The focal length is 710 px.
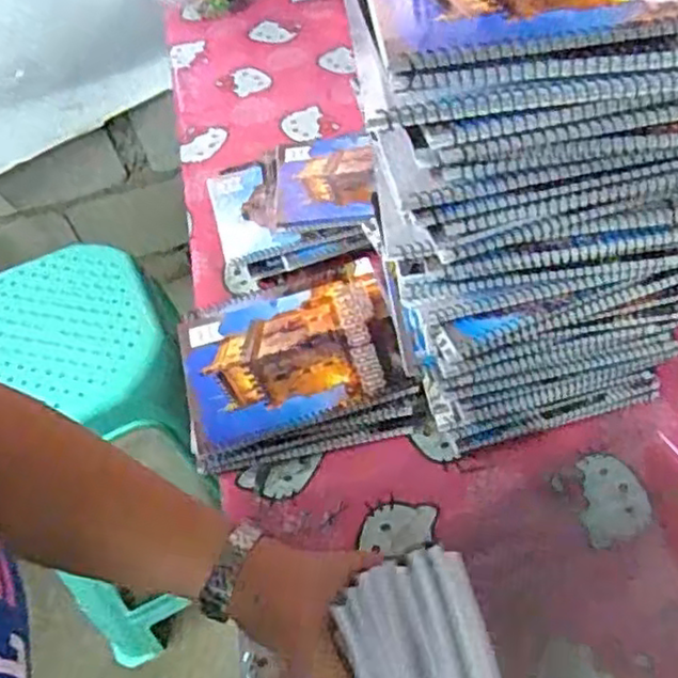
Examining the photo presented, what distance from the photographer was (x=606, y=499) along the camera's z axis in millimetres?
600

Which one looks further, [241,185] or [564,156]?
[241,185]

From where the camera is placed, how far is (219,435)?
64.1 cm

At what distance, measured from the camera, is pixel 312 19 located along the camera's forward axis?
1149mm

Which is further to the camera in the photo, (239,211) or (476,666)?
(239,211)

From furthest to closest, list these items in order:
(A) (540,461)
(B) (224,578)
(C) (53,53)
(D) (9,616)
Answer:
(C) (53,53) → (A) (540,461) → (B) (224,578) → (D) (9,616)

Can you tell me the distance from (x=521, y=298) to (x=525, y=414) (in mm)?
163

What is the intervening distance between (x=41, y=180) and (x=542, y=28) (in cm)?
145.0

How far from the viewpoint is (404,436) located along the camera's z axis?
2.176ft

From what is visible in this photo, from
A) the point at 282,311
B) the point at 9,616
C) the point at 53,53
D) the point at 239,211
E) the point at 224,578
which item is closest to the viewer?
the point at 9,616

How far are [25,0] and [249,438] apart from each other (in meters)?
1.112

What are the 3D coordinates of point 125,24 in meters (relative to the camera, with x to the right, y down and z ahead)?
(-0.405, -0.607, 1.372)

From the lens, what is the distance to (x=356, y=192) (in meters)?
0.791

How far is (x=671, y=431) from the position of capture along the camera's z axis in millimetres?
619

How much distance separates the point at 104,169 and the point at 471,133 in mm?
1387

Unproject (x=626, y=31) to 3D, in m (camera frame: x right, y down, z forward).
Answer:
(0.143, -0.154, 0.331)

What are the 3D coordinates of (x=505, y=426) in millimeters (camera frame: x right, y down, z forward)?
(149, 77, 625)

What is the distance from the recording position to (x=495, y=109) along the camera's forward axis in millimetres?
351

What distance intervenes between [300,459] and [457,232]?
0.325m

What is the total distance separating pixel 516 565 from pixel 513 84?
1.262 ft

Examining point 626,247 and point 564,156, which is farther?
point 626,247

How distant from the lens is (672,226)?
1.455 feet

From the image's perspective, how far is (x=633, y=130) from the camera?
0.365 metres
